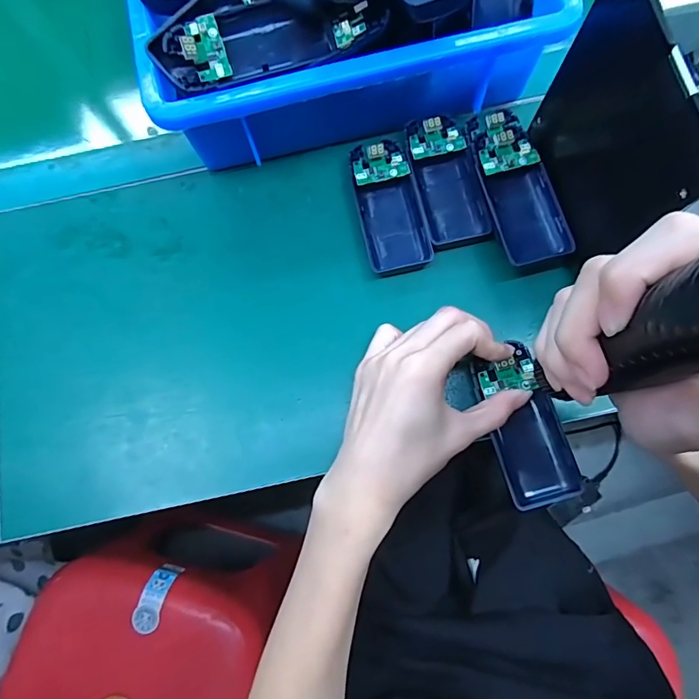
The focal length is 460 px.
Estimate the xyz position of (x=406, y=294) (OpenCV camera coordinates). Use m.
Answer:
(0.042, -0.041, 0.342)

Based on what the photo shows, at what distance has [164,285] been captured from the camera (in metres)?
0.342

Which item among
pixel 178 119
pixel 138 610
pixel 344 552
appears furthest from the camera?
pixel 138 610

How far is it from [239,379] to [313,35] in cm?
23.8

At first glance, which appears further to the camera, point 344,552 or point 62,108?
point 62,108

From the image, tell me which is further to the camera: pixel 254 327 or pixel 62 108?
pixel 62 108

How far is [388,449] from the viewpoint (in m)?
0.259

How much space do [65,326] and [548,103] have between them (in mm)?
380

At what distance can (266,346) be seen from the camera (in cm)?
33.2

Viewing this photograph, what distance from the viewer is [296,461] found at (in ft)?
1.023

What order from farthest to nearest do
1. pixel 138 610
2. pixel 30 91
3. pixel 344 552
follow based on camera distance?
pixel 30 91 > pixel 138 610 > pixel 344 552

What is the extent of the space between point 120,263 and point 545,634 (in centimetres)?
43.2

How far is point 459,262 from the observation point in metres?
0.341

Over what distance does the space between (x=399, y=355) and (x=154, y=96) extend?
0.731 ft

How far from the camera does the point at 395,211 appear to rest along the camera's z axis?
344 millimetres

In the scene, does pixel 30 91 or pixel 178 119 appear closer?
pixel 178 119

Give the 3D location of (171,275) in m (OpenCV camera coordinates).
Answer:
(-0.134, -0.056, 0.344)

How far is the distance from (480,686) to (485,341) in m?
0.260

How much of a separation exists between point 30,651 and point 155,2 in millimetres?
681

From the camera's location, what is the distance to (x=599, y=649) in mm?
349

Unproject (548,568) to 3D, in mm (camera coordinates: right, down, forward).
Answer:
(173, 190, 400)

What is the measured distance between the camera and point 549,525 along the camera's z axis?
0.422 metres

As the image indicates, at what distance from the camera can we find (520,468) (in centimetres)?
29.9
